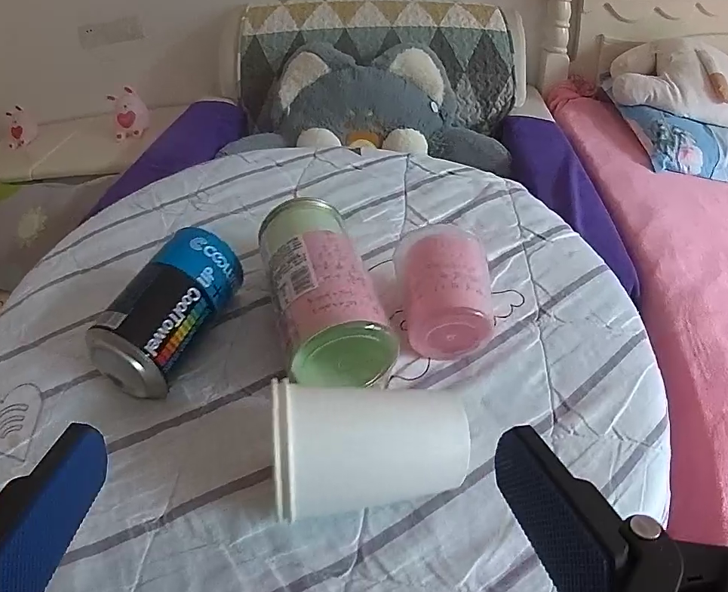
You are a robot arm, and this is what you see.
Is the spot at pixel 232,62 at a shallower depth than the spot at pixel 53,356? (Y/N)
N

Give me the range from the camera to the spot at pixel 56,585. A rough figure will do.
179 mm

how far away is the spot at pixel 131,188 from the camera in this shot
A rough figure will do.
765 mm

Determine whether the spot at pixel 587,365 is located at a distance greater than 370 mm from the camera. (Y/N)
N

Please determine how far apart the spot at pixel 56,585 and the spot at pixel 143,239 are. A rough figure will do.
318 mm

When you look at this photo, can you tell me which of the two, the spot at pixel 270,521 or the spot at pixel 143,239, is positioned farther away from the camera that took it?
the spot at pixel 143,239

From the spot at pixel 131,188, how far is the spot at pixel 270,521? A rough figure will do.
732 mm

